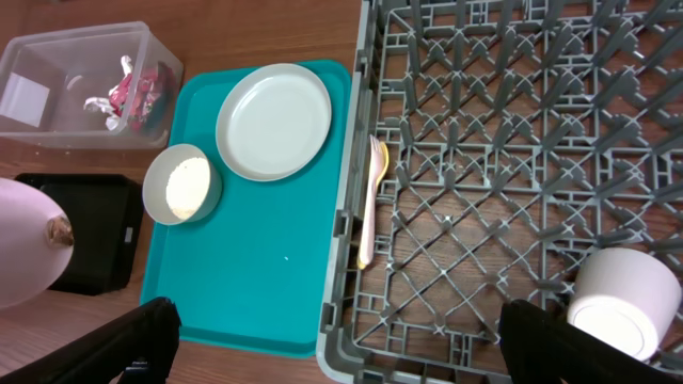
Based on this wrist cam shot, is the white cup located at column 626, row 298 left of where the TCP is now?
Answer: No
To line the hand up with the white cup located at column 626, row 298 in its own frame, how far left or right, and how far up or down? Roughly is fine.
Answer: Right: 22 cm and down: 11 cm
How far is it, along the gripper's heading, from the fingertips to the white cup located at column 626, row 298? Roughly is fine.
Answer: Roughly 13 cm
